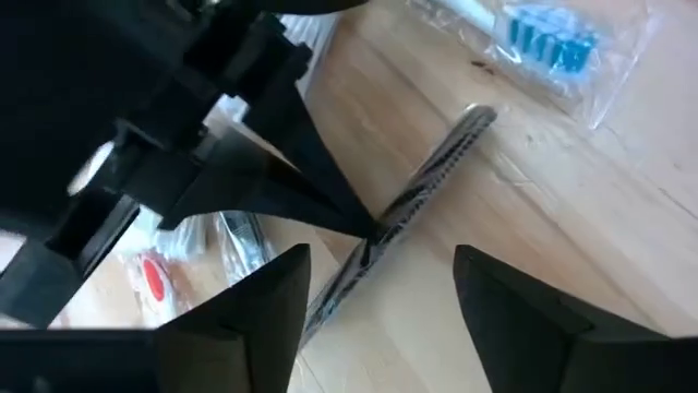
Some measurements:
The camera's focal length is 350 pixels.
From where this photo was taken, how far away is the spot at (142, 194), in metres? Number only.
Answer:
0.112
What's the camera's distance to the spot at (251, 204), in metres? Number only.
Answer:
0.135
Would you say the spot at (551, 301) lies more than 0.028 m from where the camera is? True or false?
Answer:
true
Can you estimate how far the spot at (251, 204) is from the spot at (615, 233), in metres? Number only.
Answer:
0.127
Tell which is farther away: the spot at (615, 233) or the spot at (426, 22).
Answer:
spot at (426, 22)
Given the spot at (496, 266) and the spot at (383, 287), return the one closer to the camera.
Answer:
spot at (496, 266)
